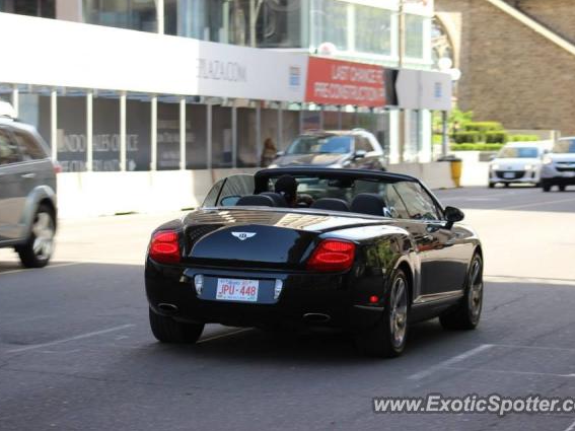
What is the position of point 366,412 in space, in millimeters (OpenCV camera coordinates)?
(441, 1097, 7776)

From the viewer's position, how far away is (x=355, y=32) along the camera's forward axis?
55865 millimetres

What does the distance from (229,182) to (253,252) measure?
5.98ft

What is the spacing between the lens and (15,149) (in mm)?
16529

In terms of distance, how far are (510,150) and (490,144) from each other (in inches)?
1160

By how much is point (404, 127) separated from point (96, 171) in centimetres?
2427

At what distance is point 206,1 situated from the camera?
45230 millimetres

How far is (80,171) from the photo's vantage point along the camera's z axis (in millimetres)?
32457

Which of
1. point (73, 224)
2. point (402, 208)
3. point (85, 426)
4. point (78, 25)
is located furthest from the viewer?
point (78, 25)

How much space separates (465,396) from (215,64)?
30397mm

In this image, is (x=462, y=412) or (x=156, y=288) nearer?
(x=462, y=412)

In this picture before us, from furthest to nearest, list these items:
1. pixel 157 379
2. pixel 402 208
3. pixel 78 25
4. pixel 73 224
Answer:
pixel 78 25
pixel 73 224
pixel 402 208
pixel 157 379

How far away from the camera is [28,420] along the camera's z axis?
24.3ft

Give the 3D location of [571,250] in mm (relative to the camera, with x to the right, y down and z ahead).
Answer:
(4127, 516, 20265)

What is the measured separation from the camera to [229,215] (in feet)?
32.2

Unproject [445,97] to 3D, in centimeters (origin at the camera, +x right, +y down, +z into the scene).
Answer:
(639, -476, 5638)

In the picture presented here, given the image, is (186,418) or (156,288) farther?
(156,288)

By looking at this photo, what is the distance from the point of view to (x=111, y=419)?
24.4 feet

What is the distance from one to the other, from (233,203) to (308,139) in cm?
2299

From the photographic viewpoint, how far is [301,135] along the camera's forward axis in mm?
34061

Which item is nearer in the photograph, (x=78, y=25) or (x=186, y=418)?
(x=186, y=418)

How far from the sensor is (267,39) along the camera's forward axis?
166ft

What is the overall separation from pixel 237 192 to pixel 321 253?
6.45ft
